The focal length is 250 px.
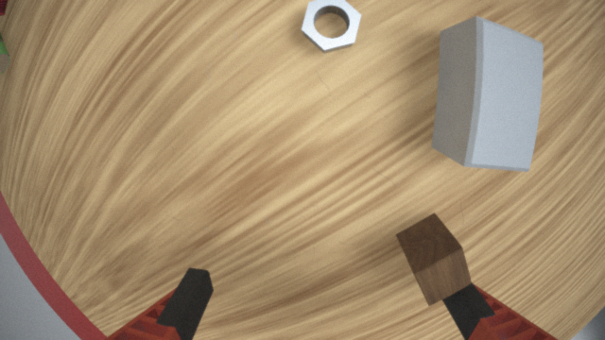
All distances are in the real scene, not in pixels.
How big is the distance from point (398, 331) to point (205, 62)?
0.160 meters

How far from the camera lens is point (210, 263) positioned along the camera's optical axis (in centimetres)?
10.6

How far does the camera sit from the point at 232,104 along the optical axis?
3.30 inches

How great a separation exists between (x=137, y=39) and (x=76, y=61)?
0.045 m

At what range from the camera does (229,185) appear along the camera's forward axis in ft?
0.306

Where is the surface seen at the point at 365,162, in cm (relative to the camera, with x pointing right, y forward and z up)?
(2.2, 8.7, 0.2)

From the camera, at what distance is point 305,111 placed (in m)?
0.083

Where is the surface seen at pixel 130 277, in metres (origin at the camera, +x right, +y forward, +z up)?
(-0.103, 0.118, -0.064)

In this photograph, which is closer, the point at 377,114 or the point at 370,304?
the point at 377,114

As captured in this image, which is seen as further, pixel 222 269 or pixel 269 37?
pixel 222 269

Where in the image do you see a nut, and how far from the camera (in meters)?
[338,10], 0.067 meters

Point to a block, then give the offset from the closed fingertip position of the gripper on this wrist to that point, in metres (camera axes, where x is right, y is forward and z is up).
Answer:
(435, 259), offset (0.032, -0.023, 0.018)

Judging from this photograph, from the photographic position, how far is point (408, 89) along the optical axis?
7.8 centimetres

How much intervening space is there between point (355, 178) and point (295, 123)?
0.029m

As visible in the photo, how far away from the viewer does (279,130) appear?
86 millimetres

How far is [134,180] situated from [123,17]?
7.3 centimetres

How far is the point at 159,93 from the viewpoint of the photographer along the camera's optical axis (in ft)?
0.275

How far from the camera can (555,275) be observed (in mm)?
101
